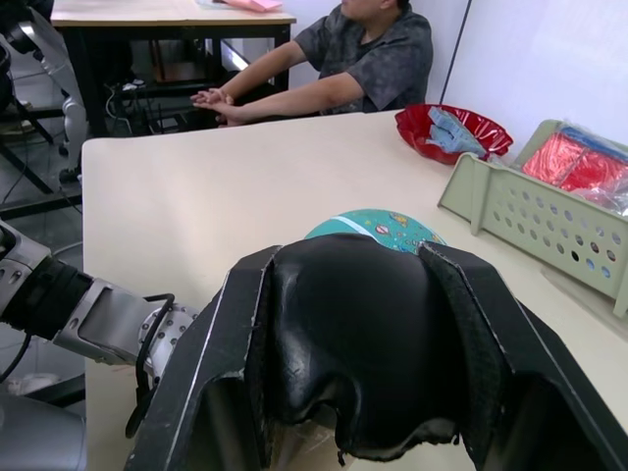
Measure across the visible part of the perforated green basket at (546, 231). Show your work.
Actual size ≈ 9.9 cm
Opposite edges: (533, 254), (568, 193)
Size in pixels = √((568 - 533)² + (254 - 193)²) = 70 px
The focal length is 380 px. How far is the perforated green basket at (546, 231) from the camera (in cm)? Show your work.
Depth = focal length × actual size / size in pixels = 380 × 9.9 / 70 = 53.7 cm
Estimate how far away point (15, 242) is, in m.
0.287
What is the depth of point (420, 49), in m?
1.110
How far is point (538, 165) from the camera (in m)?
0.665
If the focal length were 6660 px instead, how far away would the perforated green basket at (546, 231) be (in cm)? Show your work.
Depth = focal length × actual size / size in pixels = 6660 × 9.9 / 70 = 941.9 cm
